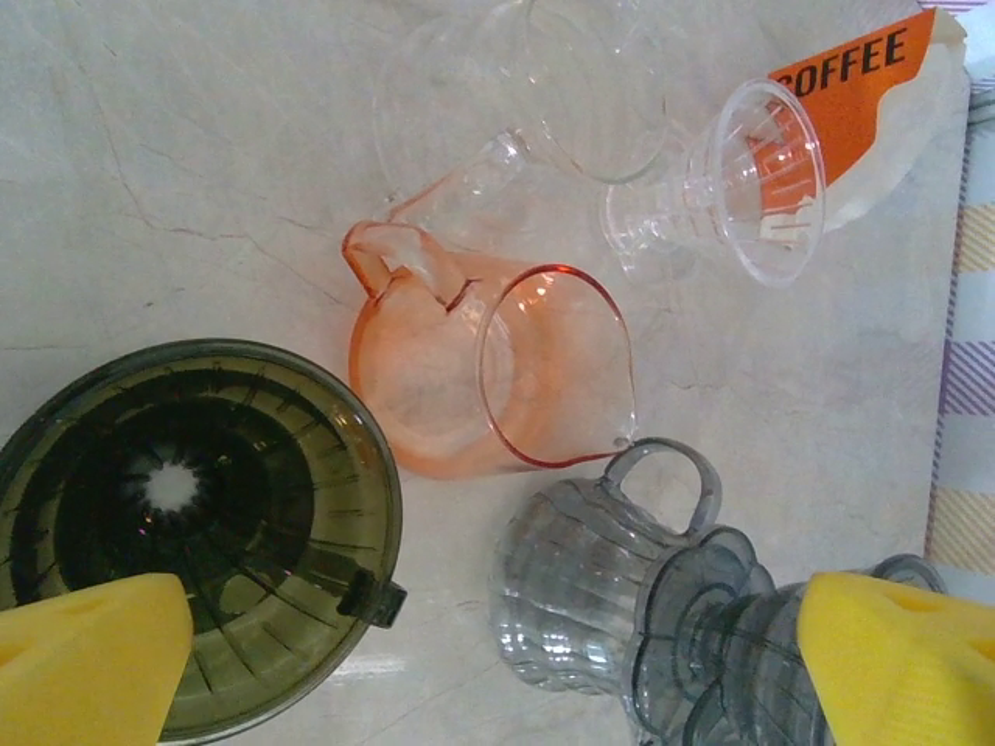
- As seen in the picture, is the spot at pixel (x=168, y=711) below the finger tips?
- Yes
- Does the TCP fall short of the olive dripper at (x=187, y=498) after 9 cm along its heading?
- Yes
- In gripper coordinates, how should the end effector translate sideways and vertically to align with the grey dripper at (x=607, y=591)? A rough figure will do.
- 2 in right / 5 in down
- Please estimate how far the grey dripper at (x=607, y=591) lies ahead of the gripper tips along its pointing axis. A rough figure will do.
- 5 in
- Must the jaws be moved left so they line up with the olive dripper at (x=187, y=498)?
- Yes
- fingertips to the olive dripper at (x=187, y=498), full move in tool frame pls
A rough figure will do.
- 4 in left / 3 in down / 5 in forward
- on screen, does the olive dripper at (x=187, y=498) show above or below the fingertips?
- Above
